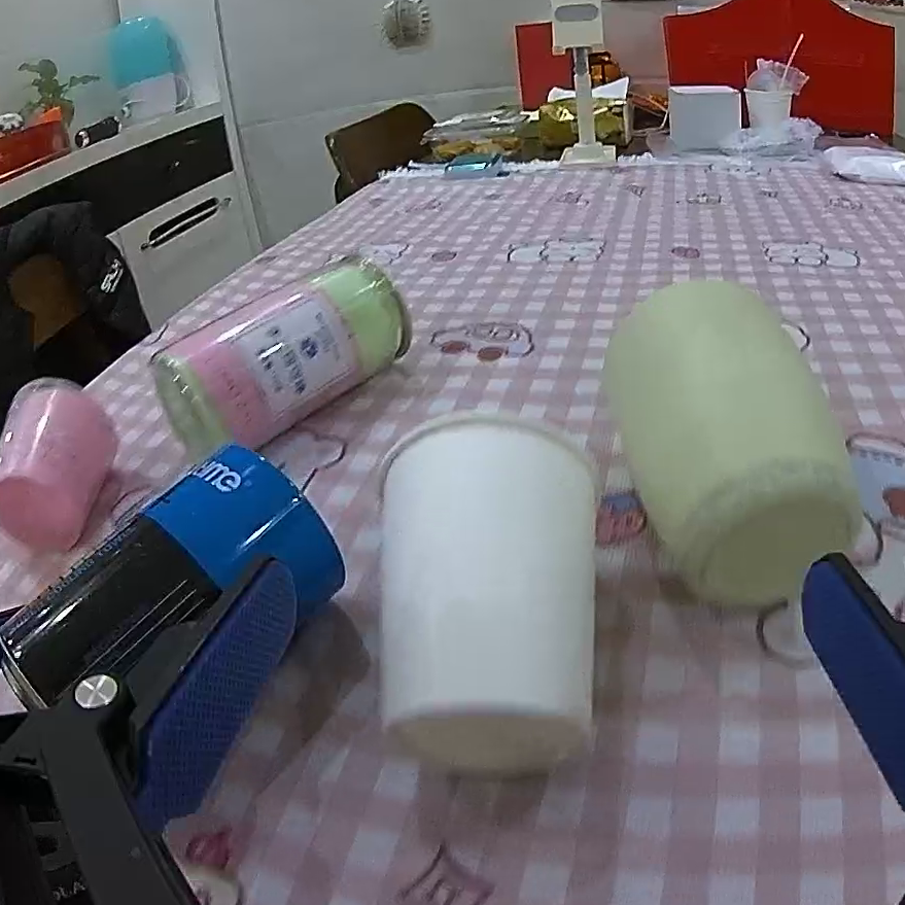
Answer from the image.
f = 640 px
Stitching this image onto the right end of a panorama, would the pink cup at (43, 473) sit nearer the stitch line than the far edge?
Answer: yes
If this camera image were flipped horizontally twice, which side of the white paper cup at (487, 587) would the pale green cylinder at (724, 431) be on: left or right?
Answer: right
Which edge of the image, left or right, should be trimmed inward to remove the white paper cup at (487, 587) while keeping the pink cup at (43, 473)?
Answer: right
